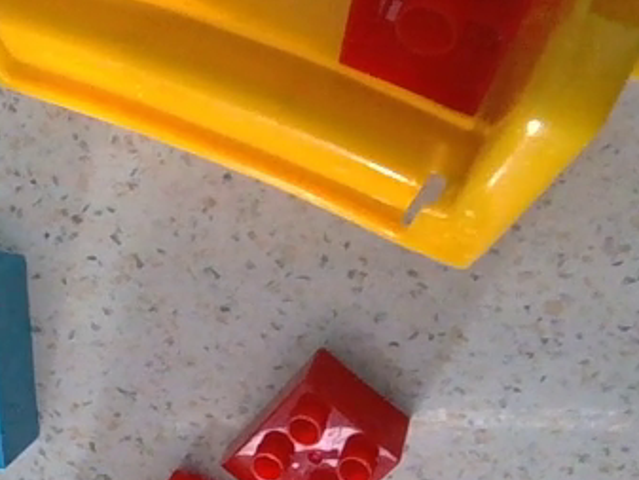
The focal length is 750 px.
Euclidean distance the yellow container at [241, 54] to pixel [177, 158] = 53 mm
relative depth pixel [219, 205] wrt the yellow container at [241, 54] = 48 mm
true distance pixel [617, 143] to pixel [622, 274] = 31 mm
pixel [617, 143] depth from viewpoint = 166 mm
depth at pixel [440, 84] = 158 mm
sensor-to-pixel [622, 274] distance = 174 mm
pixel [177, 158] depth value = 191 mm
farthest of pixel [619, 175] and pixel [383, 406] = Pixel [383, 406]
